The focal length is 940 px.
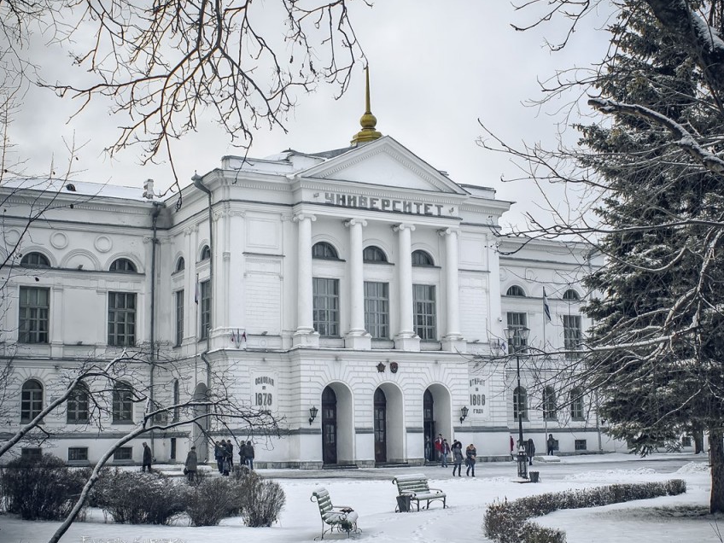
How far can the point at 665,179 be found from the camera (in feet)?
46.4

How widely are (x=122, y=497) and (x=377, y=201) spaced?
28.5m

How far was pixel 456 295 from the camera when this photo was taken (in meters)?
45.9

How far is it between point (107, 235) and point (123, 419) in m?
8.89

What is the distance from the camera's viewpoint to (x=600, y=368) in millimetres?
11586

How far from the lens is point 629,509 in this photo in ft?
65.0

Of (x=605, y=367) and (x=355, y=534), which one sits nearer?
(x=605, y=367)

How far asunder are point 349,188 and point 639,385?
27878 millimetres

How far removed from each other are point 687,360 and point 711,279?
13.5 feet

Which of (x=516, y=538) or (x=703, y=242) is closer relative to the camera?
(x=703, y=242)

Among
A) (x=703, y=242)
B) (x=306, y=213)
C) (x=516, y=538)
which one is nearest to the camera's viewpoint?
(x=703, y=242)

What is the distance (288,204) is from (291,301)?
14.6 ft

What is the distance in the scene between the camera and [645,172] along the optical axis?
41.9ft

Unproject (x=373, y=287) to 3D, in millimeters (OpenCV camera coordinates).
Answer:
(555, 756, 45255)

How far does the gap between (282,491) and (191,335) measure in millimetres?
25636

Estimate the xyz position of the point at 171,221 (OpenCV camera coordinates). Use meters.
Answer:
(-9.58, -2.51, 47.73)

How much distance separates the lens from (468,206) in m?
48.0

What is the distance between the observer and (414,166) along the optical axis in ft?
149

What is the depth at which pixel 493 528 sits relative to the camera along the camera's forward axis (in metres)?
15.3

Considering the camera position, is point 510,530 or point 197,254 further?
point 197,254

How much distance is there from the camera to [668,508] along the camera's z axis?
19.8 meters

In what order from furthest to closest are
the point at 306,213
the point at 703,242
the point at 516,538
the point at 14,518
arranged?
the point at 306,213 > the point at 14,518 > the point at 516,538 > the point at 703,242

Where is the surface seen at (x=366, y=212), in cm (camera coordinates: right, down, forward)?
(22, -277, 4410)
